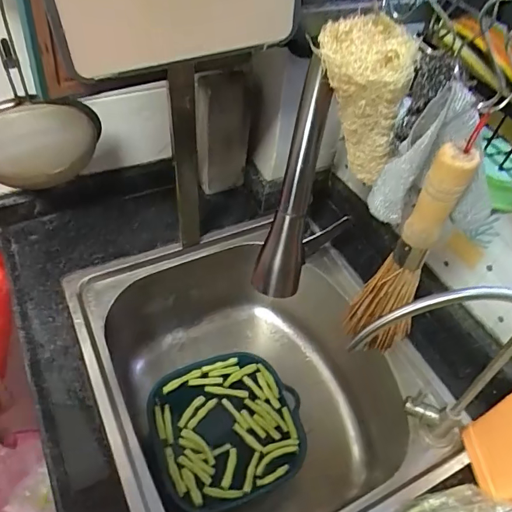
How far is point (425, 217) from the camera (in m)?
0.386
